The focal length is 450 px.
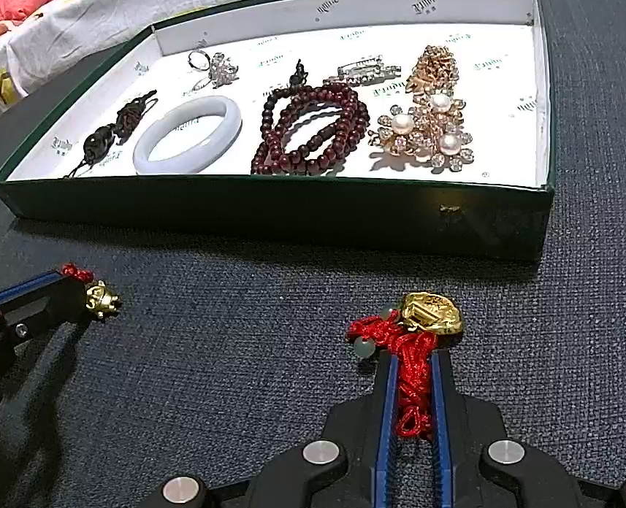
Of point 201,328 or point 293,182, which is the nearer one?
point 293,182

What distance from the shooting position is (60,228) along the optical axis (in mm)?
243

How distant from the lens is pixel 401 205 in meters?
0.14

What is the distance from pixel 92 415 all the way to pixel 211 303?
0.07 m

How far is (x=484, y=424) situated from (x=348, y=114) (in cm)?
15.6

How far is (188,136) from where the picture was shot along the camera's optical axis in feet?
0.84

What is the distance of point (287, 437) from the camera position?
0.13 metres

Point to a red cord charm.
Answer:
[412, 368]

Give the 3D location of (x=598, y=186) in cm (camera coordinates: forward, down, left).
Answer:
(15.1, -2.8, -11.2)

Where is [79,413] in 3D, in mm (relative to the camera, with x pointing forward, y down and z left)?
(154, 61, 96)

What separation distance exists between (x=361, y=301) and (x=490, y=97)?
128 mm

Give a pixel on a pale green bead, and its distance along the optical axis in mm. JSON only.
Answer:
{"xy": [364, 346], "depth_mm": 134}

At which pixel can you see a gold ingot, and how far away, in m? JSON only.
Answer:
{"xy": [431, 313], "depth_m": 0.131}

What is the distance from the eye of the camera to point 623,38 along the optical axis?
0.769ft

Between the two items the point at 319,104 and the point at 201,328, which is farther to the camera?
the point at 319,104

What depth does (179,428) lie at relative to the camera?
0.457ft

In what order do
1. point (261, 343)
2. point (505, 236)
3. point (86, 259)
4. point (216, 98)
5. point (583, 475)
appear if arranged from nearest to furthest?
1. point (583, 475)
2. point (505, 236)
3. point (261, 343)
4. point (86, 259)
5. point (216, 98)

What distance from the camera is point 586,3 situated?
11.48 inches

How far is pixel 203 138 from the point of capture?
9.78 inches

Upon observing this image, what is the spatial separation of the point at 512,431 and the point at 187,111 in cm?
24.8
